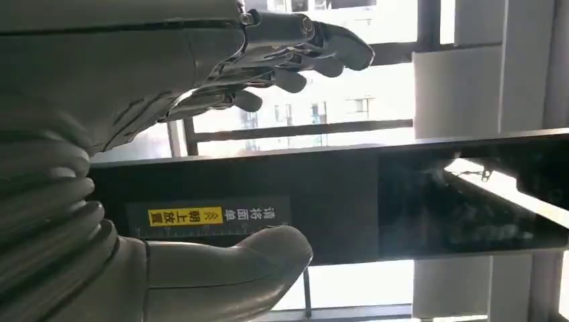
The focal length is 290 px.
Q: Give an estimate of the distance between the point at (404, 181) and the point at (294, 163).
(A) 12.5 cm
(B) 17.7 cm
A: A
Q: What's the camera's distance to the point at (294, 163)?
(A) 49.9 cm
(B) 31.4 cm
(C) 125.4 cm
(D) 79.1 cm
A: B
Q: So how far away from us is the point at (137, 217) in this picture?
(A) 32.2 cm
(B) 69.4 cm
A: A
Q: What's the camera's distance to the point at (404, 181)?
(A) 32.1 cm
(B) 14.8 cm
(C) 69.5 cm
A: A
Q: How far off is the point at (326, 204) from whoever took this picture?
(A) 15.0 cm
(B) 68.1 cm
(C) 32.0 cm
A: C
Q: Depth of the point at (510, 239) from the viewer?
(A) 33.1 cm
(B) 18.0 cm
(C) 9.8 cm
(D) 60.7 cm
A: A
Q: What's the 3D distance the point at (510, 239) to the point at (326, 204)?
(A) 21.9 cm
(B) 2.5 cm
(C) 10.7 cm
(D) 5.2 cm
A: A
